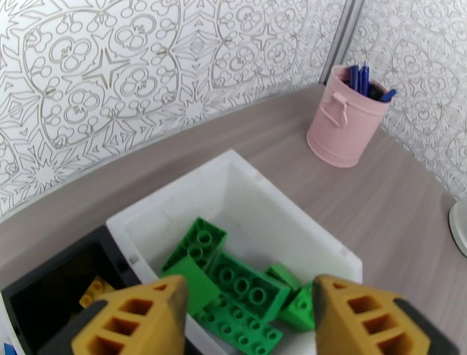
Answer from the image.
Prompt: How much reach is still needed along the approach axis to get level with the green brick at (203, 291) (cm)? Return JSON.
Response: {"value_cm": 5.0}

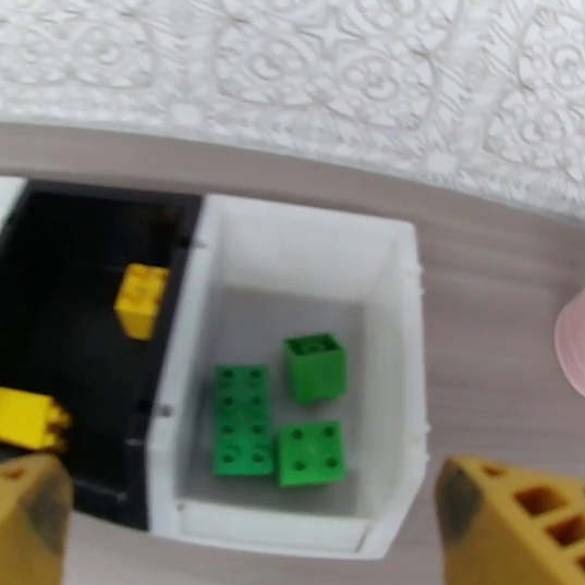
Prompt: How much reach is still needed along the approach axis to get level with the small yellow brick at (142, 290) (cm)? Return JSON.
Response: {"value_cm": 16.8}

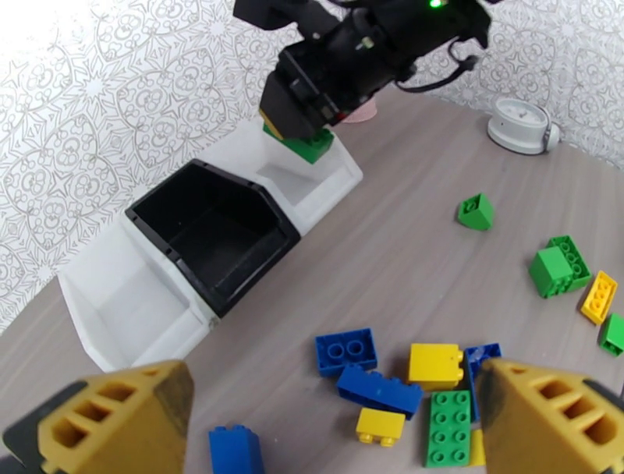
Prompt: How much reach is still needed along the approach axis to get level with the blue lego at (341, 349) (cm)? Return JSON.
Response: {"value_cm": 12.5}

